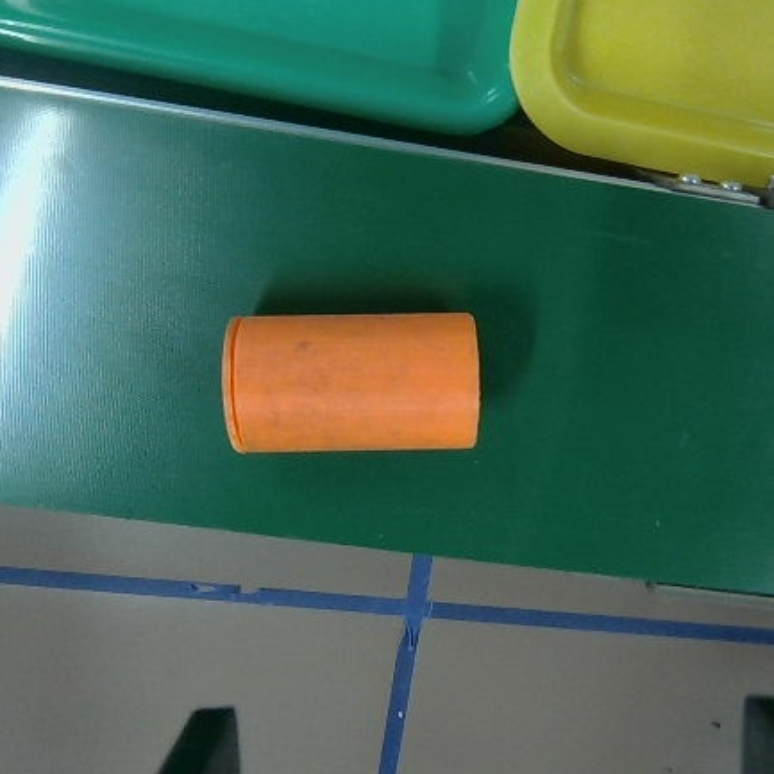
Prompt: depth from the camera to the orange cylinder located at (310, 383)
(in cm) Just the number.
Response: 26

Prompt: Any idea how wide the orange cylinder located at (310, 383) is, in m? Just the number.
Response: 0.04

